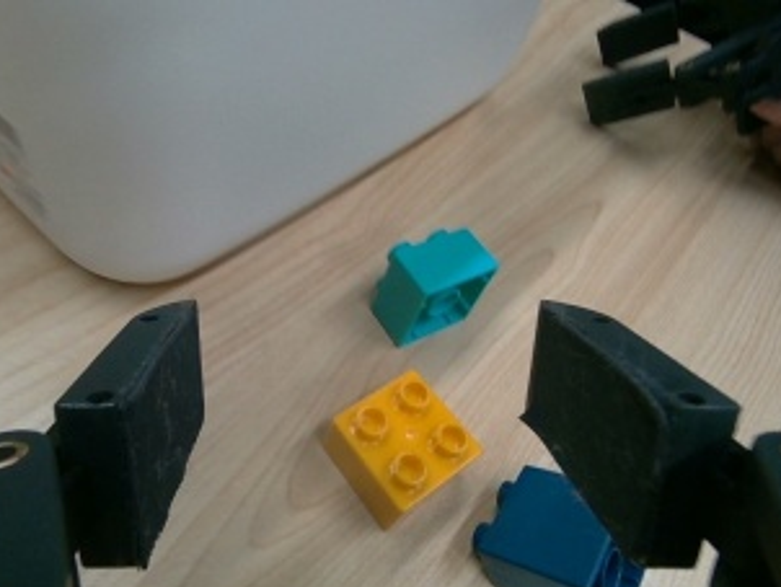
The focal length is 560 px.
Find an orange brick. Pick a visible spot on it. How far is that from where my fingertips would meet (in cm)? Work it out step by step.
Where the fingertips would meet: at (361, 348), depth ≈ 11.4 cm
Orange brick: at (402, 443), depth ≈ 15.6 cm
Ahead = object depth − fingertip depth = 15.6 − 11.4 = 4.2 cm
Right of the fingertips ≈ 1.5 cm
Down from the fingertips ≈ 2.9 cm
Straight-line distance = √(ahead² + right² + down²) = √(4.2² + 1.5² + 2.9²) = 5.3 cm
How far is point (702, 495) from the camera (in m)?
0.07
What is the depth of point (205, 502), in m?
0.16
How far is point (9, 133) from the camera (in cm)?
14.3
